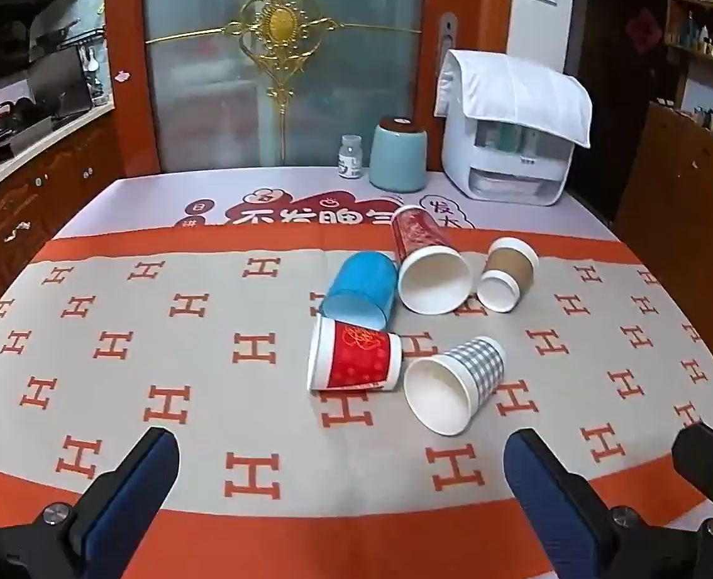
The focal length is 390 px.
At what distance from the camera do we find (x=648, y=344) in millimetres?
442

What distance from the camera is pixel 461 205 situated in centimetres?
72.2

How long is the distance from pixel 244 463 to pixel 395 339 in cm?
17.3

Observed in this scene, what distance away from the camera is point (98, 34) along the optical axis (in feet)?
5.313

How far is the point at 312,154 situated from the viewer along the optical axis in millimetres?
882

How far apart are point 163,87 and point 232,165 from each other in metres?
0.264

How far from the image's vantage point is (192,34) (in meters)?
0.655

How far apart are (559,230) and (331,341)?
0.585 m

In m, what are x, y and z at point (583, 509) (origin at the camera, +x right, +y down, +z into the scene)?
(0.054, 0.049, 0.068)

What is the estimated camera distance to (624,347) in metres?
0.436

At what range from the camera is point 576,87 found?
62.1 cm

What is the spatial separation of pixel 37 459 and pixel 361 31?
91.0 cm

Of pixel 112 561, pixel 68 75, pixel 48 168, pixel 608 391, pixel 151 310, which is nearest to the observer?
pixel 112 561

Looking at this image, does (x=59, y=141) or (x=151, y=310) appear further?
(x=59, y=141)

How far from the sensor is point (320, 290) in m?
0.484

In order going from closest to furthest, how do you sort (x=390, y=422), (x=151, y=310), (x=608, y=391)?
(x=390, y=422), (x=608, y=391), (x=151, y=310)

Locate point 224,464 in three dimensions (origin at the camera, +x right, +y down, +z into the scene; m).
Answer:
(-0.111, 0.147, 0.289)

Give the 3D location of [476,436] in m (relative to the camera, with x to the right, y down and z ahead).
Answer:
(0.113, 0.134, 0.329)

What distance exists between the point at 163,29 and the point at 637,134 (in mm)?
2556

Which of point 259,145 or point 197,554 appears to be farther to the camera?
point 259,145

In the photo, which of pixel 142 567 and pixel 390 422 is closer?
pixel 142 567

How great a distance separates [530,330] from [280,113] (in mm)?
695

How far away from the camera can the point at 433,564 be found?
233 mm
